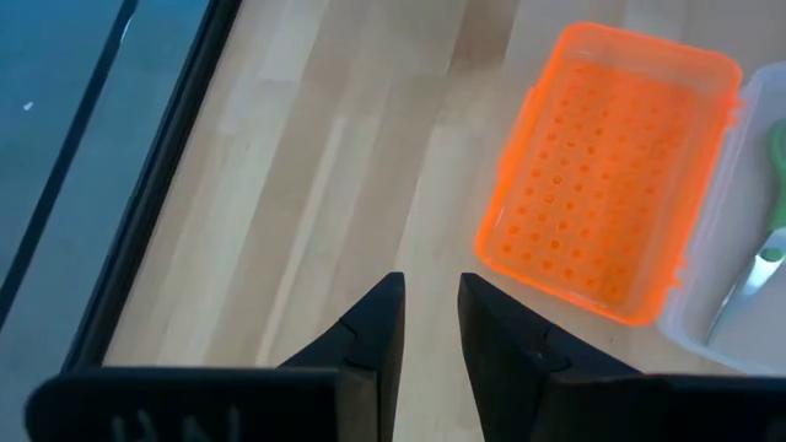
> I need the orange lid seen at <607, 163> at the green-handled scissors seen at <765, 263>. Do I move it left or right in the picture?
right
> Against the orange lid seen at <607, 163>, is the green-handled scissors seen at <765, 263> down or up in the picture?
down
